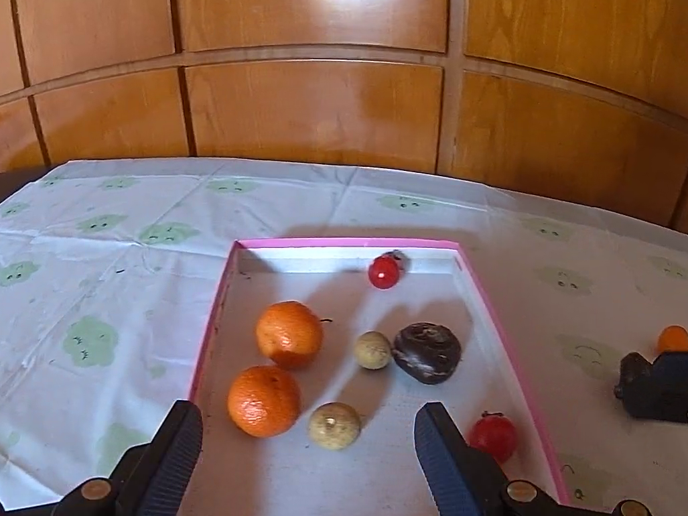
Measured side to side, is the dark fruit at pixel (428, 352) larger than 7 centimeters?
no

Which one is deeper in the image, the white tablecloth at pixel (43, 314) or the dark fruit at pixel (428, 352)?
white tablecloth

The pink-rimmed tray at pixel (210, 341) is how far from the camera? Use centimeters. Leave out the unit.
24.9

